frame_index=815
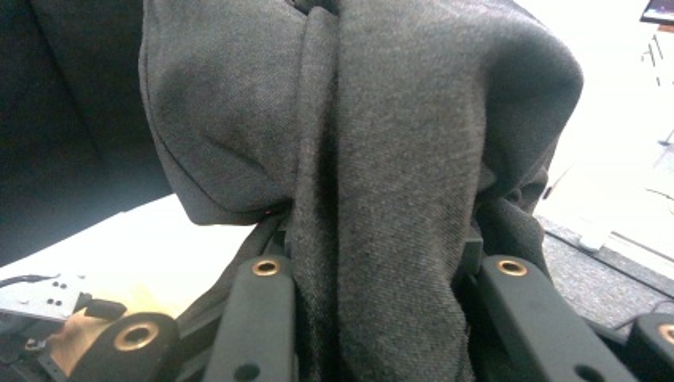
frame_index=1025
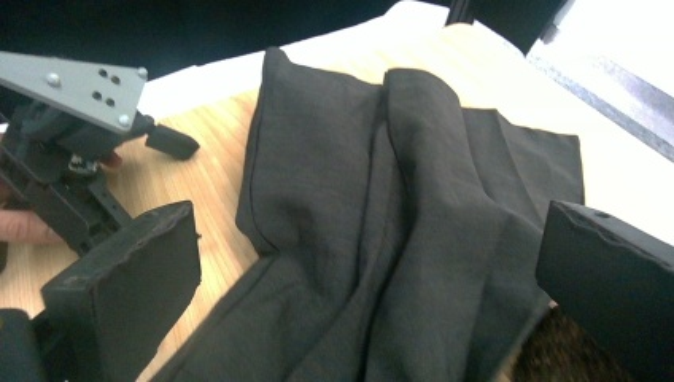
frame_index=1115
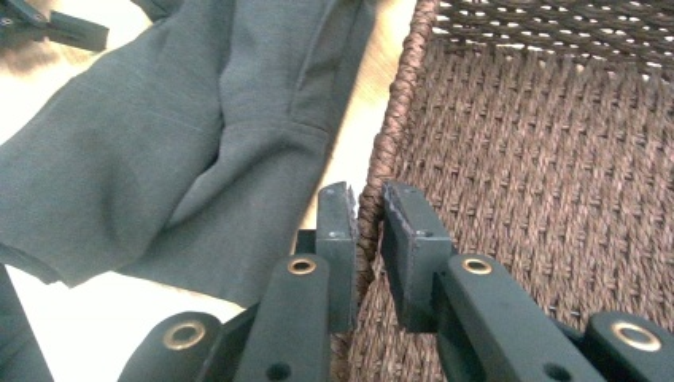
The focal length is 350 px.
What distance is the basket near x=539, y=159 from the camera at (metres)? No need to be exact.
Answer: 0.2m
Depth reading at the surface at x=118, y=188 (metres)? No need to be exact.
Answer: 0.2m
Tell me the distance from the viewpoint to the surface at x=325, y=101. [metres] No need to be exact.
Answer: 0.2m
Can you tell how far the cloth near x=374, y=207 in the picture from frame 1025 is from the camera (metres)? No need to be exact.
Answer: 0.2m
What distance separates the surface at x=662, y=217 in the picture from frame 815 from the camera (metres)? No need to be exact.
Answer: 1.6m
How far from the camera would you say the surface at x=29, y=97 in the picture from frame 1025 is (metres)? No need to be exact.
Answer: 0.2m
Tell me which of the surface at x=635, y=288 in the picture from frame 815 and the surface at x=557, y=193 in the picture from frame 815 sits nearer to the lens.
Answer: The surface at x=635, y=288 in the picture from frame 815
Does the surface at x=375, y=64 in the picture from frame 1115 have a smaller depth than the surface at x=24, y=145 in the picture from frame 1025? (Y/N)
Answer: N
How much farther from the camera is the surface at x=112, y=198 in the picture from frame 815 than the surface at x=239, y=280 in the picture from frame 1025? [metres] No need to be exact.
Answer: 1.0m
